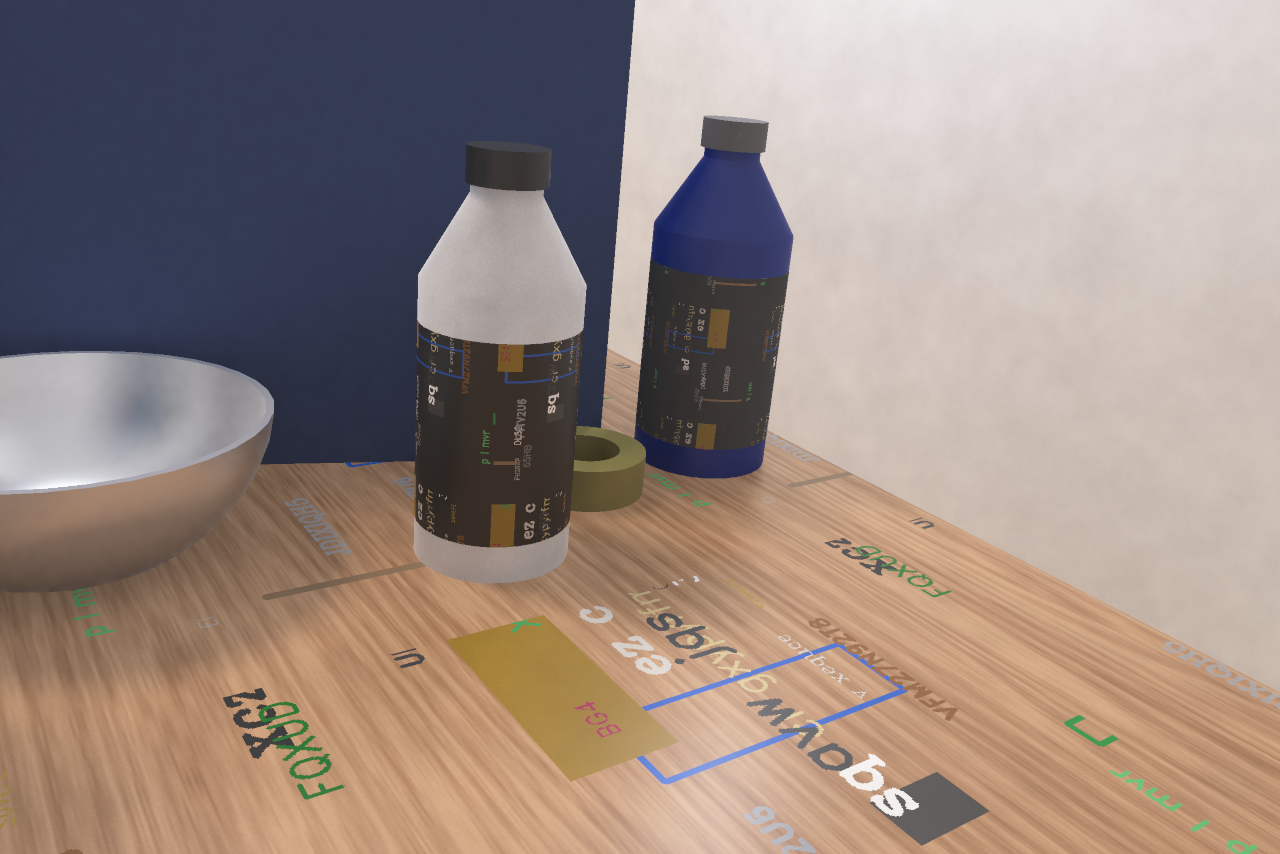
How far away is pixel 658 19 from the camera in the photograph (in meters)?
1.004

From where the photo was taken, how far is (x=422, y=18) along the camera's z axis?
1.432 ft

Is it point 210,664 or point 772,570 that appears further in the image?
point 772,570

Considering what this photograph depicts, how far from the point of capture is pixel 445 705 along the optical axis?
0.328m

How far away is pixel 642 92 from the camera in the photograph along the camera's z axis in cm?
103.9

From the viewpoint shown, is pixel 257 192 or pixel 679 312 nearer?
pixel 257 192

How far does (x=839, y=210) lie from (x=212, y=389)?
0.547m

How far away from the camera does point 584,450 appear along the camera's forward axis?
0.505 meters

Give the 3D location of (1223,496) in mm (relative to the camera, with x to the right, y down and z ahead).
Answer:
(340, 40, 623)

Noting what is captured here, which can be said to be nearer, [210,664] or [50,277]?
[210,664]

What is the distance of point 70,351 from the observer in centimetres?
43.9

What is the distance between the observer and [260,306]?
460 mm

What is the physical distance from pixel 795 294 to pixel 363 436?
49.4 centimetres

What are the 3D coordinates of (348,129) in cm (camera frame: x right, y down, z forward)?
(-12.1, -12.3, 44.4)

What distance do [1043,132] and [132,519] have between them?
1.934 ft

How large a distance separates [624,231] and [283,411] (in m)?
0.661

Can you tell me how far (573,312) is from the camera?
0.382m

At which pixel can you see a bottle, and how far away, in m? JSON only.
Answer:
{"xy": [497, 377], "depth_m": 0.373}
